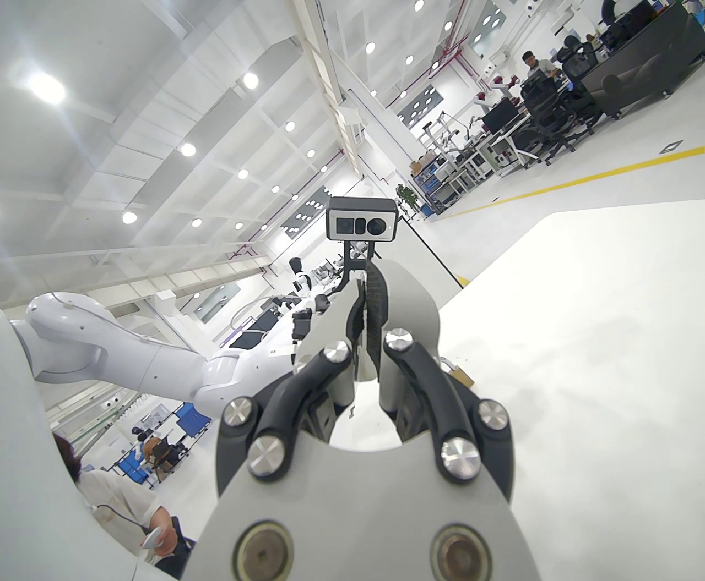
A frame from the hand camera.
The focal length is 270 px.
Query: Estimate depth: point x=207, y=233. (in meters) Tell me briefly.
Result: Depth: 5.58 meters.
Query: Checking: how far is point x=540, y=22 from my camera right now in meters? Tell me briefly.
Result: 4.66 meters.
Query: How far from the camera would you say point x=586, y=344 is in meters? Tell me briefly.
Result: Estimated at 0.26 meters.
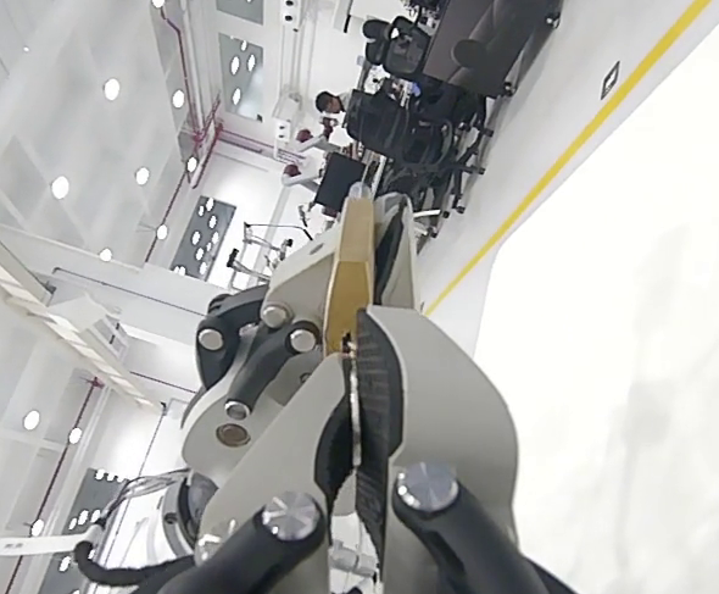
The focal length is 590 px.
Query: Estimate depth: point x=538, y=505. (in meters) Tell me briefly.
Result: Depth: 0.40 meters.
Query: Checking: how far is point x=244, y=117 from my camera right now in meters? Tell me briefly.
Result: 7.69 meters.
Query: How far from the camera would you say point x=646, y=70 is in meters? Tell me briefly.
Result: Estimated at 2.22 meters.
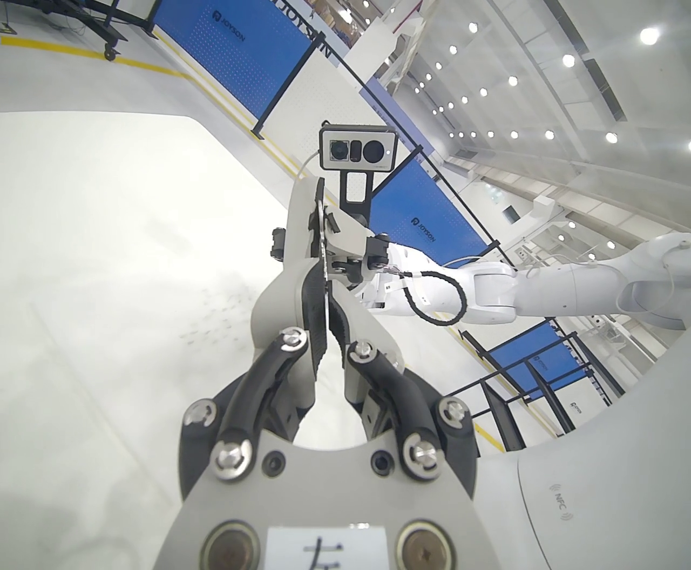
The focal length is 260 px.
Query: Estimate depth: point x=295, y=79. (in meters) Tell me briefly.
Result: Depth: 2.51 meters.
Query: Checking: how far is point x=412, y=210 from my camera right now in meters? Tell me briefly.
Result: 3.02 meters.
Query: How far from the camera would you say point x=136, y=93 is in meters? Tell me briefly.
Result: Estimated at 1.63 meters.
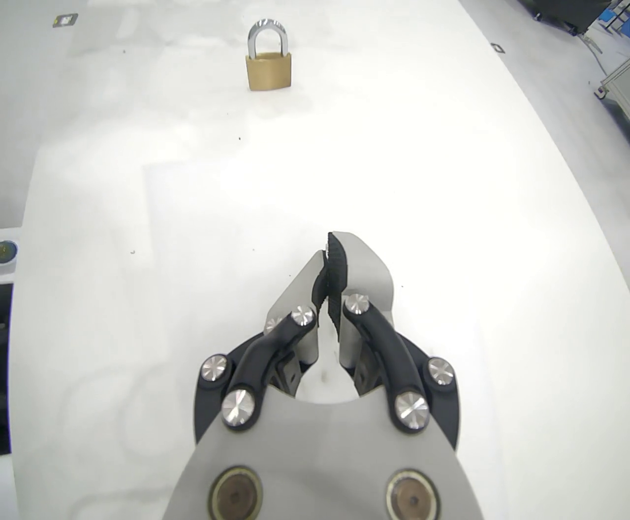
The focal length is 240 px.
Query: Estimate depth: the padlock at x=268, y=68. (in meters) Tell me briefly.
Result: Depth: 0.23 meters.
Query: Checking: how far is point x=459, y=353 from my camera right now in meters? Tell me briefly.
Result: 0.18 meters.
Query: How far from the camera would you say point x=554, y=259 is in meters? Tell me briefly.
Result: Estimated at 0.23 meters.
